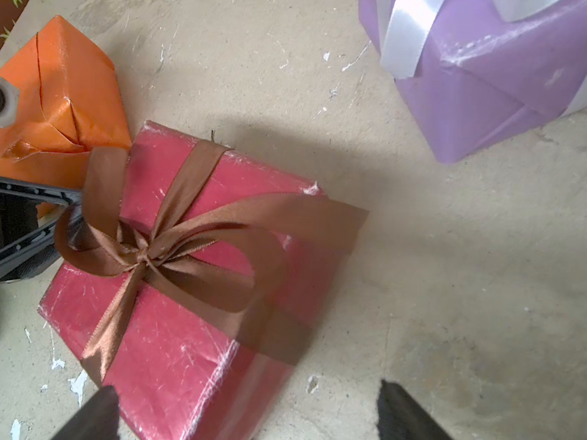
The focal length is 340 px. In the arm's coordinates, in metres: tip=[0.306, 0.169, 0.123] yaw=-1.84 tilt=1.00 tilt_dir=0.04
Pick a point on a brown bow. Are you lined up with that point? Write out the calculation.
Brown bow: at (153, 251)
Where the gripper would land if it went straight down: (335, 399)
Offset right in the image: about -0.062 m
Offset up in the image: about 0.060 m
Image right, in the arm's axes = (cos(yaw), sin(yaw)) = (cos(-1.84), sin(-1.84)) = (-0.266, -0.964)
Image up, in the arm's axes = (-sin(yaw), cos(yaw)) = (0.964, -0.266)
Move = offset right * image right + offset up * image up = -0.062 * (-0.266, -0.964) + 0.060 * (0.964, -0.266) = (0.074, 0.044) m
New position = tip + move = (0.306, 0.169) + (0.074, 0.044) = (0.380, 0.213) m
Length of the move = sqrt(0.074^2 + 0.044^2) = 0.086 m
Lined up (within 0.02 m)? 0.086 >= 0.02, so no
